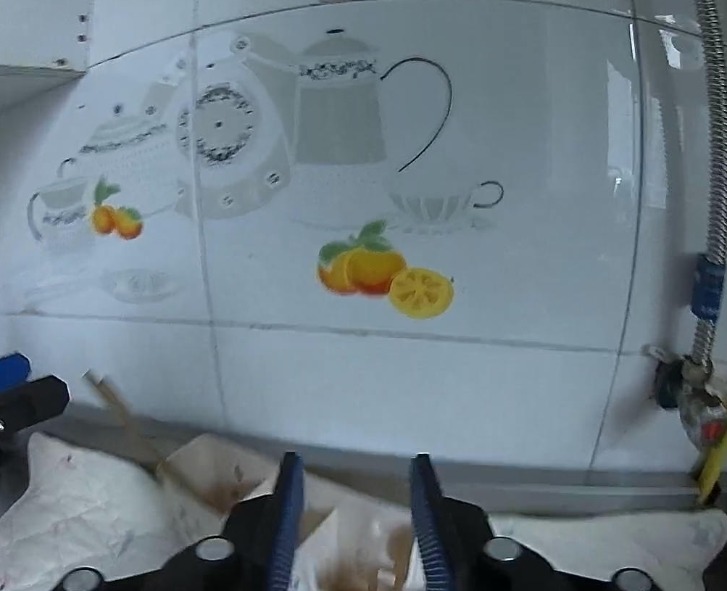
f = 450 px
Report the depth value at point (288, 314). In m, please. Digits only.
0.348
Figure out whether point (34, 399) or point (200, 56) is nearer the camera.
point (34, 399)
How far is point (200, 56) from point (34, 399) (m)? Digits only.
0.282
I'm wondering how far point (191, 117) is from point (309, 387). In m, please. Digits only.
0.243
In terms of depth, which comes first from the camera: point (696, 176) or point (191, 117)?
point (696, 176)
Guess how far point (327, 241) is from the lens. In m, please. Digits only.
0.325
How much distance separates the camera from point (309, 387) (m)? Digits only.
0.362
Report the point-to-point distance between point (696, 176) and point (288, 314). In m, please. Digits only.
0.331
